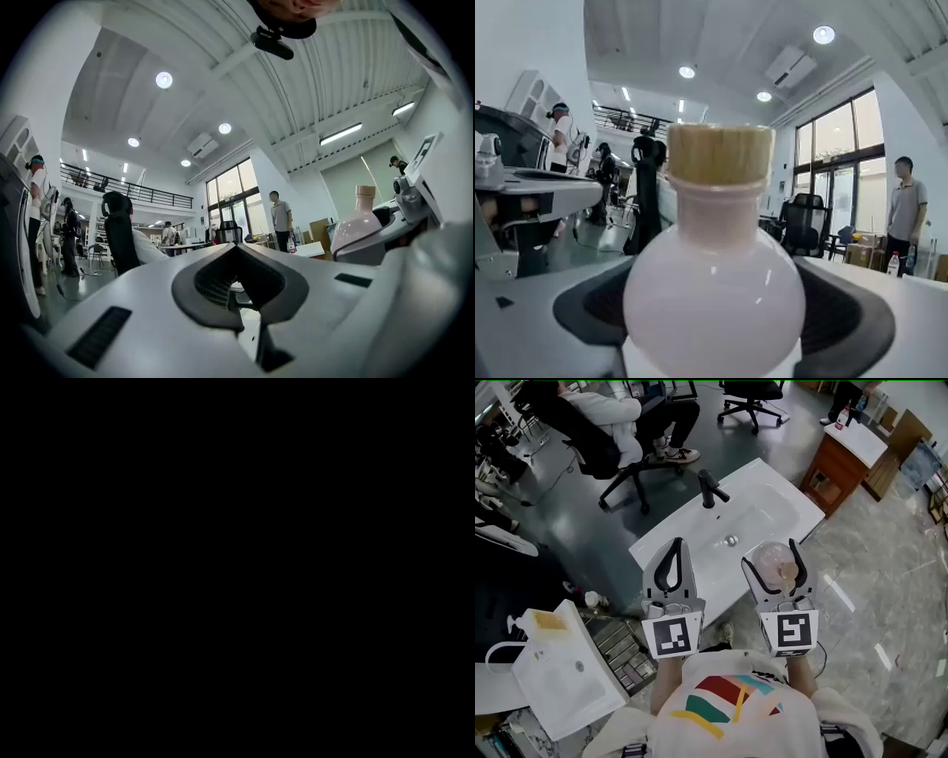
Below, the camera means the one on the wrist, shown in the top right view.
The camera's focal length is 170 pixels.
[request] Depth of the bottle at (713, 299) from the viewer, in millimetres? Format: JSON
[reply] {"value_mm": 62}
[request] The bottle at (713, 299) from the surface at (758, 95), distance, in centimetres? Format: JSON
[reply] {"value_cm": 703.1}
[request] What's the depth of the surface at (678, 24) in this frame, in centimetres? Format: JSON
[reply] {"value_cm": 373.2}
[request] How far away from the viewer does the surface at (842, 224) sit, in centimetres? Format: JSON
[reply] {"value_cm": 389.8}
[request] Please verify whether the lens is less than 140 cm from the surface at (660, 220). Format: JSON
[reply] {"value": true}
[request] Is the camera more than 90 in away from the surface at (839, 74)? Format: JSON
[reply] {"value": true}
